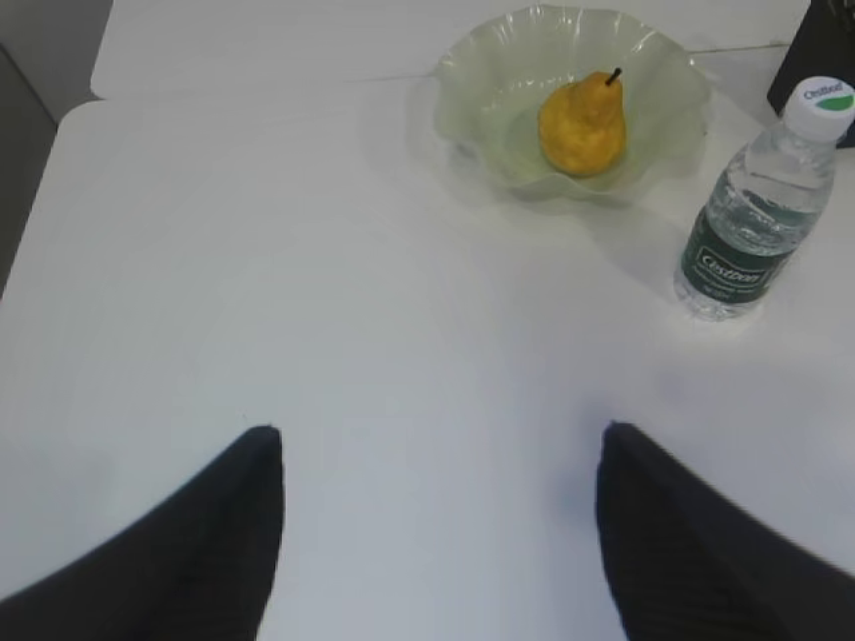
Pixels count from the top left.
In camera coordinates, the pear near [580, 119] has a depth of 49.3 cm.
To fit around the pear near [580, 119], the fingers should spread 6.5 cm.
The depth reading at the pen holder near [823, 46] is 50.2 cm.
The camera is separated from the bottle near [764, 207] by 37.2 cm.
